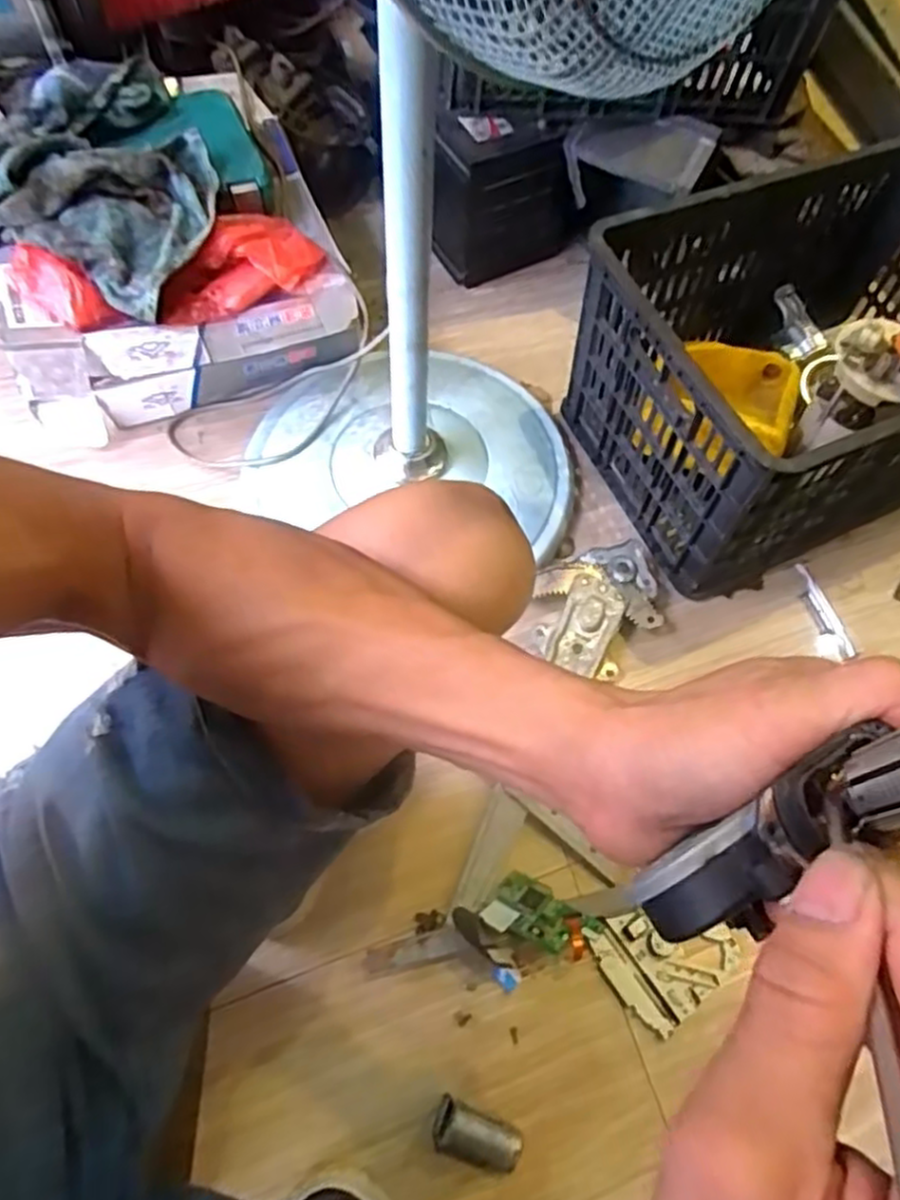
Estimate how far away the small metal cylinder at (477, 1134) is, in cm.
61.7
